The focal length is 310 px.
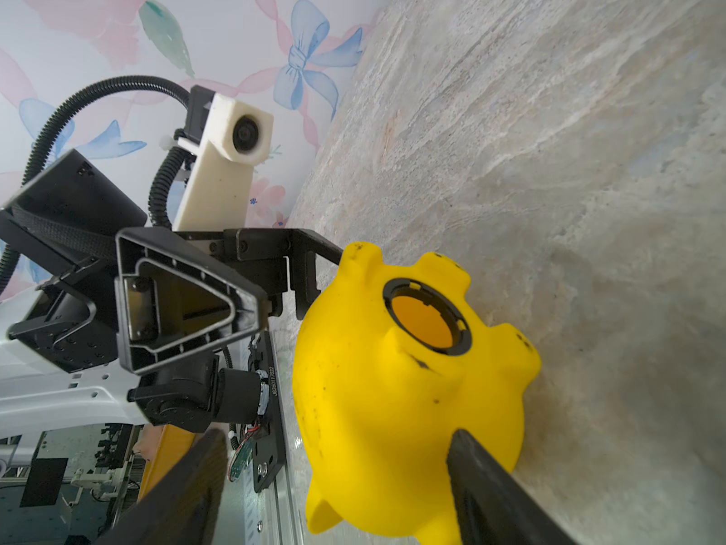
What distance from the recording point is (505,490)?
0.231 ft

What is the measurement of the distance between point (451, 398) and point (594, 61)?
0.183 meters

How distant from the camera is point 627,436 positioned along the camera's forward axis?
0.124 metres

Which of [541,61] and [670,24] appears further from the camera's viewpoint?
[541,61]

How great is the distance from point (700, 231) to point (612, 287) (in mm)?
32

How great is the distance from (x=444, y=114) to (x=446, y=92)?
0.021 m

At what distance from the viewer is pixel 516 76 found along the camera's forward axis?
8.33 inches

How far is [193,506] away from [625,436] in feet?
0.495

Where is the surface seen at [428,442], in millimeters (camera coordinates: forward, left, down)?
(107, -22, 54)

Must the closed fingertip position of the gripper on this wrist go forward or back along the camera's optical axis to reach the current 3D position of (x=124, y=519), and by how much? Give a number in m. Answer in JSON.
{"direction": "back", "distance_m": 0.036}

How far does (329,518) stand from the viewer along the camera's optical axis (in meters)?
0.131

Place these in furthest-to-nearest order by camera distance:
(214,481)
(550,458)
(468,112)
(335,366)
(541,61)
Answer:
(468,112) → (541,61) → (550,458) → (335,366) → (214,481)

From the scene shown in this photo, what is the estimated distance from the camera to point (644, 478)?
0.387 feet

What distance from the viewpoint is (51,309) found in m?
0.220

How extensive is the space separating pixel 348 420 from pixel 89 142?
571 mm

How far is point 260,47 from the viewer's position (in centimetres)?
46.0

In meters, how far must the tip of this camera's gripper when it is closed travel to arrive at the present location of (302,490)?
0.243

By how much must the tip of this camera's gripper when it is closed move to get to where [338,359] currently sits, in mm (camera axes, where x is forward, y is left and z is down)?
(18, 3, -20)

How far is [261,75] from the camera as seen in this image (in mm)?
478

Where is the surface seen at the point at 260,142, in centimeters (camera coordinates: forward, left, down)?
(18.5, 6.4, -7.5)

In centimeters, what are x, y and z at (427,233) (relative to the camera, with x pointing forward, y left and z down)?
(24.1, -4.9, -2.8)

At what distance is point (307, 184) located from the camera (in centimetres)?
50.6

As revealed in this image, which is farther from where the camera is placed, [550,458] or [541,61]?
[541,61]

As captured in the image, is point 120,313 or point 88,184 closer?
point 120,313

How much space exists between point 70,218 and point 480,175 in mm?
262

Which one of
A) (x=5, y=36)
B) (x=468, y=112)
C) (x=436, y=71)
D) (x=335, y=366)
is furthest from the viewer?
(x=5, y=36)

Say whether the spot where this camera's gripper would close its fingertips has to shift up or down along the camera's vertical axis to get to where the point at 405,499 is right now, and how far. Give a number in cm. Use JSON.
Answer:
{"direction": "down", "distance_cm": 2.2}
